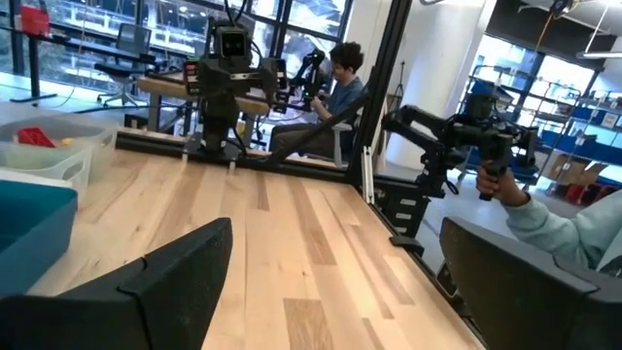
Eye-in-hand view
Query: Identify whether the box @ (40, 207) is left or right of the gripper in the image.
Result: left
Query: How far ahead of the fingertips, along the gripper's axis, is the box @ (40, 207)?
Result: 0.222m
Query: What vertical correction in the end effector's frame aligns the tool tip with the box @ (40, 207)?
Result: 0.096m down
